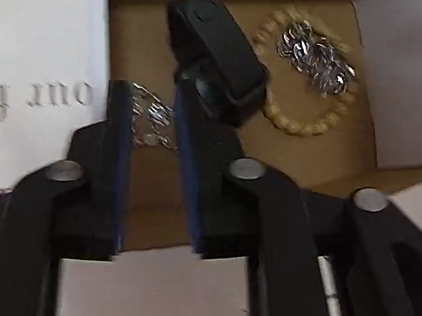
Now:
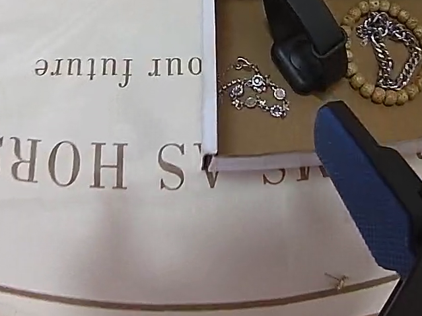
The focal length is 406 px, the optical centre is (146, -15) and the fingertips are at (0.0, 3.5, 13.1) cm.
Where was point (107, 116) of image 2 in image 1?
out of view
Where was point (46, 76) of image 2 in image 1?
out of view
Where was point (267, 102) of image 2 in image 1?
[169, 139]
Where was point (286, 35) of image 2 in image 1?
[192, 58]
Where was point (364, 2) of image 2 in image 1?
[281, 13]
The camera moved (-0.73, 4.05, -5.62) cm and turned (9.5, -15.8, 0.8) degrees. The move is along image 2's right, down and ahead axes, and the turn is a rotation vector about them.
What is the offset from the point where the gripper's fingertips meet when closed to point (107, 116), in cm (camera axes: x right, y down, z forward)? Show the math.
Same point in image 1: out of view, so can't triangulate
Depth by eye ≈ 24.2 cm
Right of the camera ≈ -2.4 cm
Down from the camera ≈ 8.1 cm
Offset = (right, down, depth) - fingertips = (-2.4, 8.1, 24.2) - (0.0, 3.5, 13.1) = (-2.4, 4.6, 11.1) cm
Would the fingertips close on that exact spot? no
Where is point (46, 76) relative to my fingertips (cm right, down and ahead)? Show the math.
Same point in image 1: out of view, so can't triangulate
Depth by eye ≈ 26.0 cm
Right of the camera ≈ -6.7 cm
Down from the camera ≈ 6.1 cm
Offset = (right, down, depth) - fingertips = (-6.7, 6.1, 26.0) - (0.0, 3.5, 13.1) = (-6.7, 2.6, 12.9) cm
Would the fingertips close on that exact spot? no
